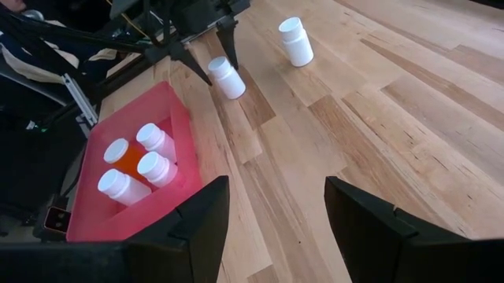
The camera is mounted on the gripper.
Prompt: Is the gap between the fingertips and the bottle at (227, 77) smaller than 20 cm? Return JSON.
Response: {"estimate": false}

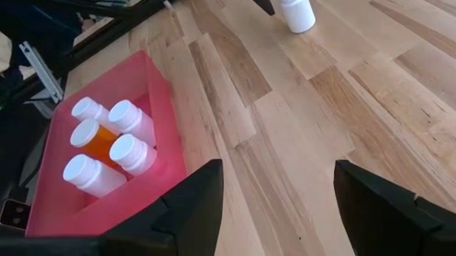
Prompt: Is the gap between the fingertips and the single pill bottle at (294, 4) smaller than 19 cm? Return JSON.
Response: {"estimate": false}

